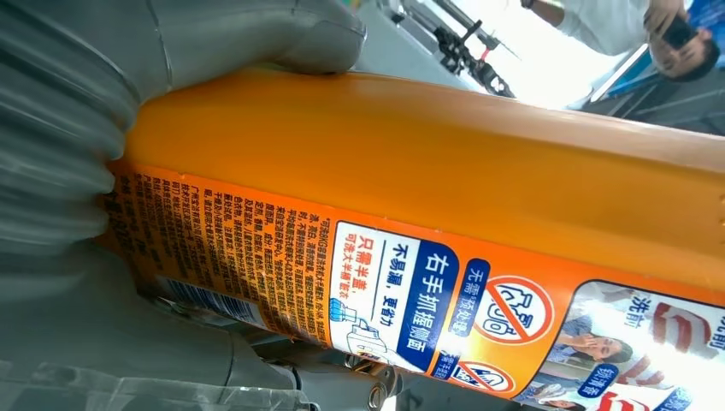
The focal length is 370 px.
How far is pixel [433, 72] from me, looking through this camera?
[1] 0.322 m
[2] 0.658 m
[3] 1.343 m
3
